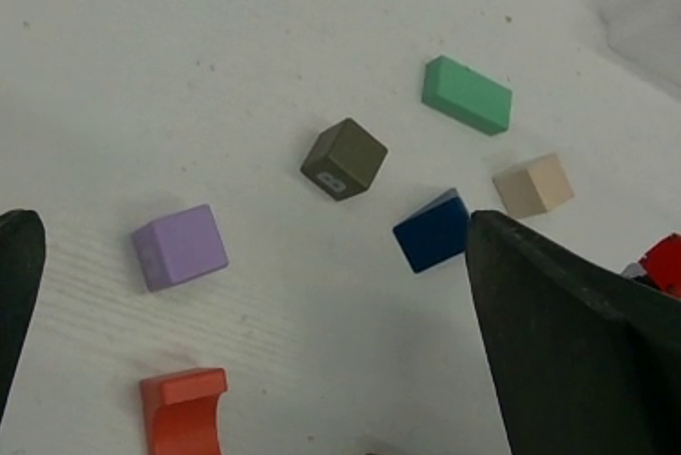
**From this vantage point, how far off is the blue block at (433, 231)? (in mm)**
392mm.

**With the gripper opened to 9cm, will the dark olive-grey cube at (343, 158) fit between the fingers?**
Yes.

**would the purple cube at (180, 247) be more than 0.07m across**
No.

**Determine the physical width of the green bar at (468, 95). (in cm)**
3.3cm.

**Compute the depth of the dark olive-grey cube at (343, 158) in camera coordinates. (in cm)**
36.1cm.

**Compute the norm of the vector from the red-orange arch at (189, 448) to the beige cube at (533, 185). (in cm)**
24.8cm.

